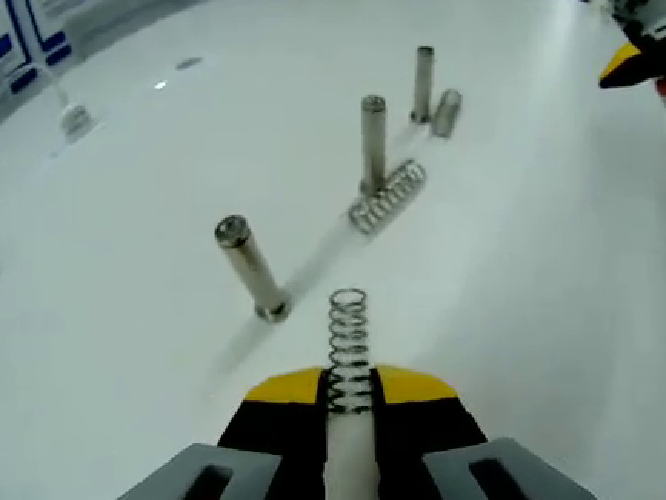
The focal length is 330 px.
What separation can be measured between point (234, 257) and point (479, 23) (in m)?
0.53

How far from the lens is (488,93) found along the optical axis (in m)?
0.25

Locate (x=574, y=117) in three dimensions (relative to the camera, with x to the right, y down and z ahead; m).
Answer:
(0.222, -0.115, 0.220)

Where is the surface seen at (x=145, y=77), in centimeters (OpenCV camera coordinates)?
(-26.9, -23.4, 35.7)

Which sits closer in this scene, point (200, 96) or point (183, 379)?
point (183, 379)

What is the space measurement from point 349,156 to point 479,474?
0.19 meters

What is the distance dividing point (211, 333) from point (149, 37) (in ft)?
2.44

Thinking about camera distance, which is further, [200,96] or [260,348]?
[200,96]

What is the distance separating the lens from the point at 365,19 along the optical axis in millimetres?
404

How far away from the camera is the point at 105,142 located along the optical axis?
261 millimetres

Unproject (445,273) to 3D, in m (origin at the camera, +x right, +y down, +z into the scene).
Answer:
(0.053, 0.012, 0.150)

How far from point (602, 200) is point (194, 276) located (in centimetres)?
25.8

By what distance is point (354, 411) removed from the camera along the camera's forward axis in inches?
4.64

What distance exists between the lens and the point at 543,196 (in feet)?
0.56

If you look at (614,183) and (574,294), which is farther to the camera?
(614,183)

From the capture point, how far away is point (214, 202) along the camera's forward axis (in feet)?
0.63

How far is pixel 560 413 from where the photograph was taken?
0.333ft

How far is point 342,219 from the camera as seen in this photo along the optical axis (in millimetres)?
175

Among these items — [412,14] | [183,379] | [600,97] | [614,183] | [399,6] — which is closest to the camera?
[183,379]

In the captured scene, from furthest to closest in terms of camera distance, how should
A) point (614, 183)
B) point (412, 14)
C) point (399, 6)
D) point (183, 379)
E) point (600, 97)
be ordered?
point (399, 6)
point (412, 14)
point (600, 97)
point (614, 183)
point (183, 379)

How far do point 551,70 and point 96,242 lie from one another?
48.4 cm

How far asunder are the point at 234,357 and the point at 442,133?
0.19m

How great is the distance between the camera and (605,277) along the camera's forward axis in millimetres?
133
